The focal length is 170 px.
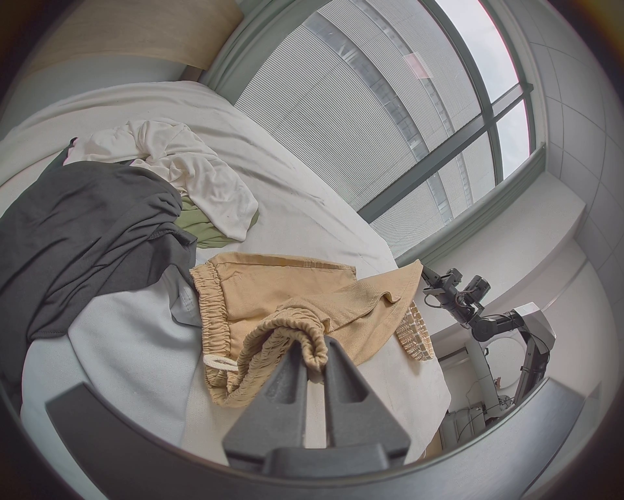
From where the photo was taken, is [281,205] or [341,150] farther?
[341,150]

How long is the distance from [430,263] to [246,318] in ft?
7.096

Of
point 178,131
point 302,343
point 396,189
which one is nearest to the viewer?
point 302,343

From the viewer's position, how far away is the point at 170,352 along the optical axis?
0.116 m

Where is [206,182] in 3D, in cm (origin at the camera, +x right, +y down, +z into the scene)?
(-17.7, -11.6, 24.6)

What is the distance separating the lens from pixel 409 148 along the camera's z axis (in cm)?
110.7

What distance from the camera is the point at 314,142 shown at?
1037 millimetres

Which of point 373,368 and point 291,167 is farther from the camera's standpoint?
point 291,167

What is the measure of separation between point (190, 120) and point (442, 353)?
3.079m

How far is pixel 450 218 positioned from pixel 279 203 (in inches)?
73.17

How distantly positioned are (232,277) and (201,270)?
0.038 meters

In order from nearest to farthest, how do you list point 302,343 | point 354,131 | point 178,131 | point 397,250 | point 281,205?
point 302,343, point 178,131, point 281,205, point 354,131, point 397,250

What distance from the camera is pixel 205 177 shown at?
244mm

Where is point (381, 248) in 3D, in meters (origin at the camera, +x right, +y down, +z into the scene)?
(0.512, -0.011, 1.180)

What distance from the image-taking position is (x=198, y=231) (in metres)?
0.220

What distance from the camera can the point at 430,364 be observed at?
0.631m

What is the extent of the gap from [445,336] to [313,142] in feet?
8.690

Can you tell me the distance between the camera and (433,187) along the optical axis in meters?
1.225

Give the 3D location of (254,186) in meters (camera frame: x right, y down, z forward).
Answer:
(-0.147, -0.167, 0.410)

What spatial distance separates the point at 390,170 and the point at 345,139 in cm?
47.3

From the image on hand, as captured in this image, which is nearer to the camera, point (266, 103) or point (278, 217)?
point (278, 217)

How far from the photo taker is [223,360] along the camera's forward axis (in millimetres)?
136

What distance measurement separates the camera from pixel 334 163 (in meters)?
1.159
